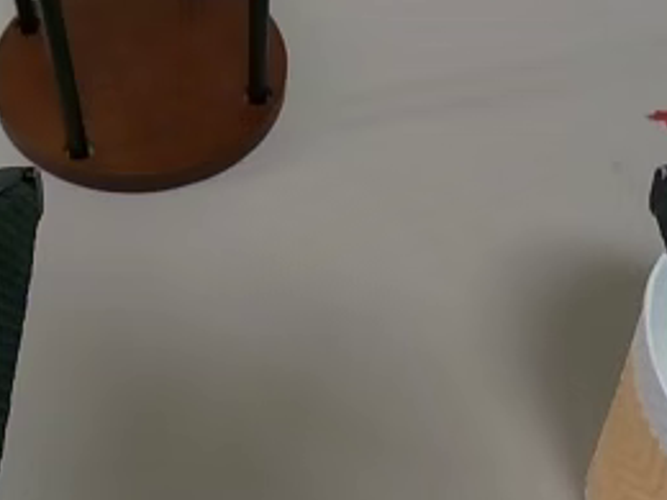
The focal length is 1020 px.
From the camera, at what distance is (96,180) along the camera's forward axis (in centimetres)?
32.5

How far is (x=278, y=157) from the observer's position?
0.34 meters

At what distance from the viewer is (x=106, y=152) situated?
32.5 centimetres

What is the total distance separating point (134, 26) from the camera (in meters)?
0.36

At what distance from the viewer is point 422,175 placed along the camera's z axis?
339mm

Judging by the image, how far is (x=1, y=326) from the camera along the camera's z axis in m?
0.09

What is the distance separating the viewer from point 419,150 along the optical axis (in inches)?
13.57

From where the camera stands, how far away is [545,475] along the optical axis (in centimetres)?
27.9

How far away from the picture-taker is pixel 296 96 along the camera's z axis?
35.7 centimetres
